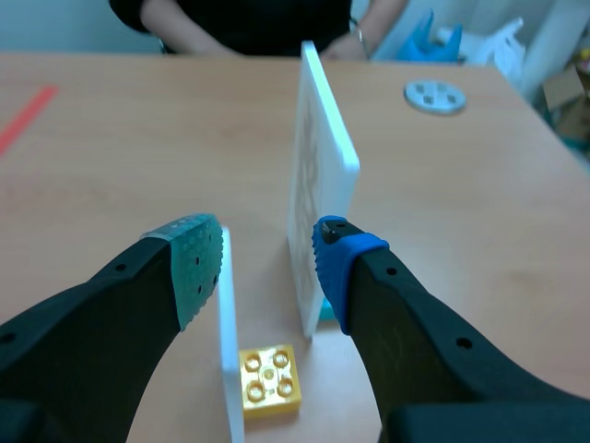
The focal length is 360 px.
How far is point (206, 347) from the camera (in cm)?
23.1
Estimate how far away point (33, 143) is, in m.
0.363
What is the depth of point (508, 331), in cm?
24.9
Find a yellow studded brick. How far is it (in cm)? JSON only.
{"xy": [271, 380], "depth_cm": 19.8}
